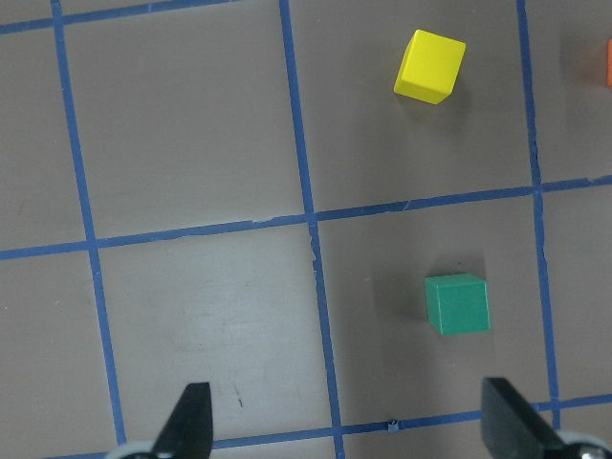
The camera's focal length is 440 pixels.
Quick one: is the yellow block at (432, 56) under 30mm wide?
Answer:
No.
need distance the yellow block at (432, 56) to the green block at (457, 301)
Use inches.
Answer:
Somewhere around 9.2in.
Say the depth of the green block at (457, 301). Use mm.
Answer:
Estimated at 430mm.
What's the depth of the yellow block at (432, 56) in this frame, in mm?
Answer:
416mm or so.
